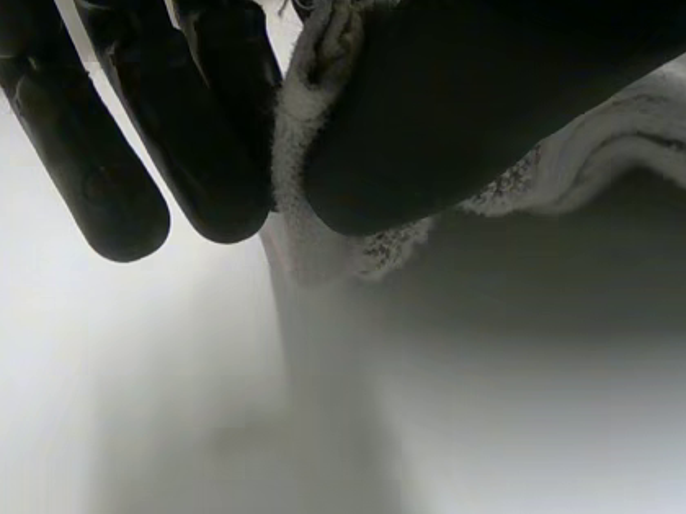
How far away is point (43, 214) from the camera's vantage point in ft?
1.451

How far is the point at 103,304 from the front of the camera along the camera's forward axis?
1.161 ft

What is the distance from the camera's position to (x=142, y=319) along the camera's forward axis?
337 millimetres

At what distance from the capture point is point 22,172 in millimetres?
500

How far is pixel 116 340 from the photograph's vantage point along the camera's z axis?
1.077 feet

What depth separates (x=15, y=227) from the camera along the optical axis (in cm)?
43.8

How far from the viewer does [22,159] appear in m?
0.519

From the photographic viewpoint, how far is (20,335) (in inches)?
13.67

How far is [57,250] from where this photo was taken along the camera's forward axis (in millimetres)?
404
